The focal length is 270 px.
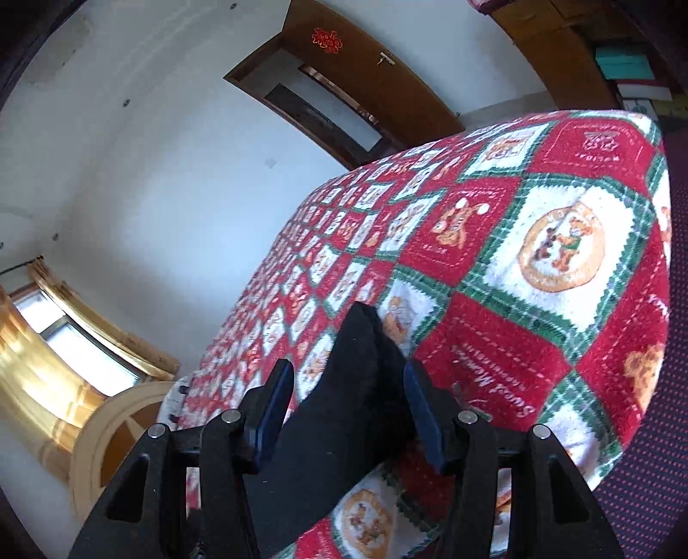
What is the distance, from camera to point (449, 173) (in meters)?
0.26

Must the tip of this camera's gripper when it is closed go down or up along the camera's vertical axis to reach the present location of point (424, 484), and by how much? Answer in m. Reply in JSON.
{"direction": "down", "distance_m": 0.053}

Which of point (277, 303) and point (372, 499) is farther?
point (277, 303)

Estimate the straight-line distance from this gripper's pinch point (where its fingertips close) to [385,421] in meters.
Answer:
0.04

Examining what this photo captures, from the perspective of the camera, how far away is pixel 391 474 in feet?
0.39

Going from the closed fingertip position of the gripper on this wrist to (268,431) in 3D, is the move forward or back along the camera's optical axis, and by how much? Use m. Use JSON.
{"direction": "back", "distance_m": 0.051}

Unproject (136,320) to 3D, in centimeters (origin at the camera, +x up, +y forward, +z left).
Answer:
(-26.7, 214.8, 222.7)

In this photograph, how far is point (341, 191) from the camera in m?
0.91

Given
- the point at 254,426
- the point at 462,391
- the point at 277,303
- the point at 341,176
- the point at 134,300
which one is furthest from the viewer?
the point at 134,300

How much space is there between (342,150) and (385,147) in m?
0.68

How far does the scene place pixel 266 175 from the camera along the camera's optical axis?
2258mm

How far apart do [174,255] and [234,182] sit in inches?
36.13

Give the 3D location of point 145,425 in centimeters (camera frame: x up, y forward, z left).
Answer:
(-86.9, 122.1, 134.4)

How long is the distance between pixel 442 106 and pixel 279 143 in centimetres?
155.9

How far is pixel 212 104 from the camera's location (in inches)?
72.40

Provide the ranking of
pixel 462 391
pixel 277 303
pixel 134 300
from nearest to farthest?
pixel 462 391, pixel 277 303, pixel 134 300

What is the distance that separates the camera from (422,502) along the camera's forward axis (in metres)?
0.09

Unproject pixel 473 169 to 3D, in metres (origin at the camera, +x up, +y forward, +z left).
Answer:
(0.116, 0.203, -0.117)

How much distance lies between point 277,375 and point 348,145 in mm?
4271

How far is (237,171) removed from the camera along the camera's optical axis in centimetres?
215.5

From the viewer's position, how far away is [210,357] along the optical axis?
4.272 feet

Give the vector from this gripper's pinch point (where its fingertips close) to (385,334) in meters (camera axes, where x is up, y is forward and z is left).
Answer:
(0.007, 0.069, -0.029)

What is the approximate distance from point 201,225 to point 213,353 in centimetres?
149.2

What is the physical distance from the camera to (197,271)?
7.481 ft

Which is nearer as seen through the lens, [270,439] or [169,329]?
[270,439]

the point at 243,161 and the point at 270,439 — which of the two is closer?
the point at 270,439

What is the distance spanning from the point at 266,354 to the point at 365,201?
1.373 ft
